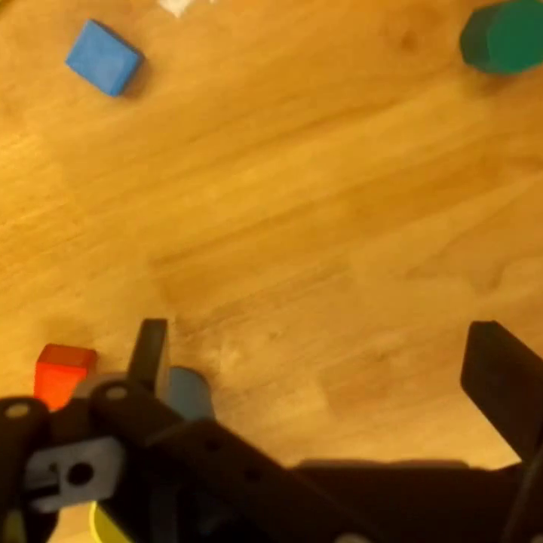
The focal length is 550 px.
Would tapping the blue block at (x=102, y=59) from the right move it closer to the middle of the image?
Answer:
No
If the green block at (x=511, y=31) were pushed sideways toward the image's middle, would it go left or right?
Answer:
Left
Facing the lens head-on, would the green block at (x=511, y=31) be off to your left or right?
Answer:
Left
